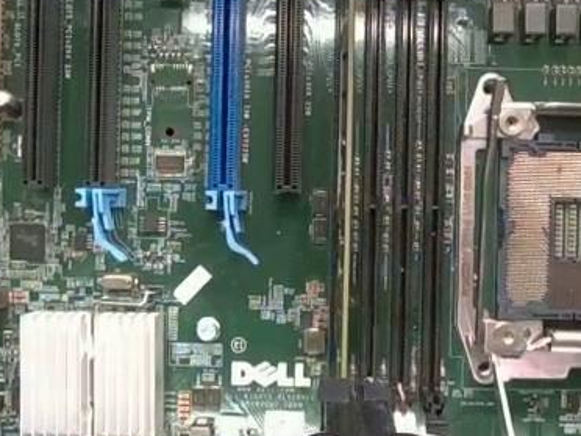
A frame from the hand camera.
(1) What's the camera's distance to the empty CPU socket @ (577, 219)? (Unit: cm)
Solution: 20.2 cm
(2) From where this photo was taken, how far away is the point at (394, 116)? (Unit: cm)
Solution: 20.3 cm
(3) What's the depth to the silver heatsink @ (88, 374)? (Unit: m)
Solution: 0.205 m
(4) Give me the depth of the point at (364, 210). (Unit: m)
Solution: 0.203 m
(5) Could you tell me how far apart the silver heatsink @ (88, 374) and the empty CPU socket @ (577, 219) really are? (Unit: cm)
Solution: 17.0 cm
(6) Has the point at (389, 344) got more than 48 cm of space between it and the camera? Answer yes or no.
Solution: No
